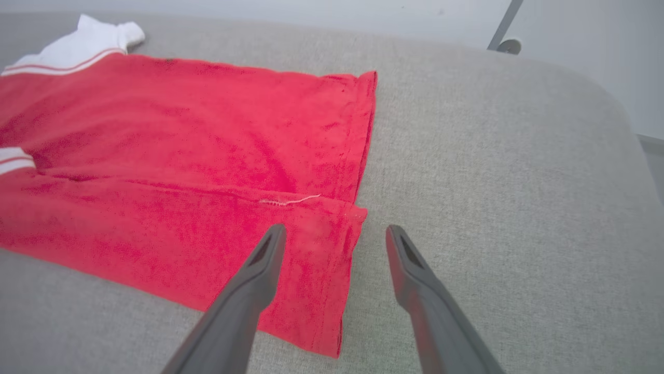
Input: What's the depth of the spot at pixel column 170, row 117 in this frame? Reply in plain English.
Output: 9.8 in.
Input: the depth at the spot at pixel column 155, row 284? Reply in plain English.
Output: Maybe 7.3 in.
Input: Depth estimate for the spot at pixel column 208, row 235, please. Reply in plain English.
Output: Its depth is about 7.7 in.
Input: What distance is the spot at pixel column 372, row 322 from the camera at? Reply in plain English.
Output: It's 6.8 in away.
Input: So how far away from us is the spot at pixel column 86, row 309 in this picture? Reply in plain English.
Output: I'd estimate 7.2 in.
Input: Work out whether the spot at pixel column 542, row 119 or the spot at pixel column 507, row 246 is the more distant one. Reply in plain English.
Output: That would be the spot at pixel column 542, row 119.
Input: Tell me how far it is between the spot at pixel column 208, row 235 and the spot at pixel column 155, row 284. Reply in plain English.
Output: The distance is about 2.0 in.
